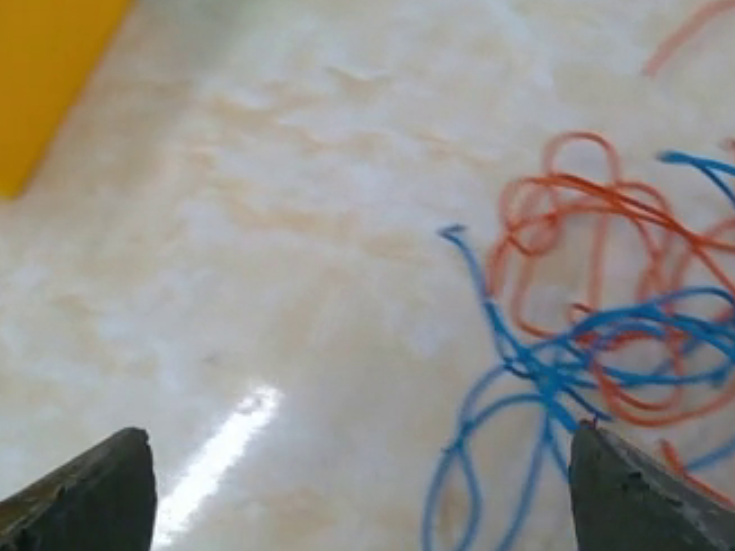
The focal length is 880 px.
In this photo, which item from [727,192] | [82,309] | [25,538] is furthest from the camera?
[82,309]

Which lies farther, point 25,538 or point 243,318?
point 243,318

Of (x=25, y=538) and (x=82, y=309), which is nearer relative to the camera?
(x=25, y=538)

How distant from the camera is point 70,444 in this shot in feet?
0.957

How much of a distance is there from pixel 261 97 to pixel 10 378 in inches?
5.32

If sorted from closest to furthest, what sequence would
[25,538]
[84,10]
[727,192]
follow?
[25,538], [727,192], [84,10]

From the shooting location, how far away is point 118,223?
324 mm

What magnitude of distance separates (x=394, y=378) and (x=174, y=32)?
0.175m

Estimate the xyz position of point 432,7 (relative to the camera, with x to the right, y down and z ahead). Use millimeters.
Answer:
(24, -97, 327)

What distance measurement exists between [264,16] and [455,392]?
0.171 m

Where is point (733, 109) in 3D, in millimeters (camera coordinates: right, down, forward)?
(116, -53, 279)

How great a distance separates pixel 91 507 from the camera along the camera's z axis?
4.41 inches

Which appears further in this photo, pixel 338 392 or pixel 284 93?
pixel 284 93

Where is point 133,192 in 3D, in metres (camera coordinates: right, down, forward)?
(-0.086, -0.030, 0.328)

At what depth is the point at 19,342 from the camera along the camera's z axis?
0.314m

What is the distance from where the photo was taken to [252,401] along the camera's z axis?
0.281 m

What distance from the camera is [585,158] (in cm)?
28.5

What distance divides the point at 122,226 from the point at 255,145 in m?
0.056

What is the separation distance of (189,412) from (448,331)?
0.088 m

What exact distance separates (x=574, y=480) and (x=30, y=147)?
0.870ft

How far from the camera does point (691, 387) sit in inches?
9.70

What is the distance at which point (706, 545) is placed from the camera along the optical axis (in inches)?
3.64

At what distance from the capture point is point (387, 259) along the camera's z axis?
0.289 m
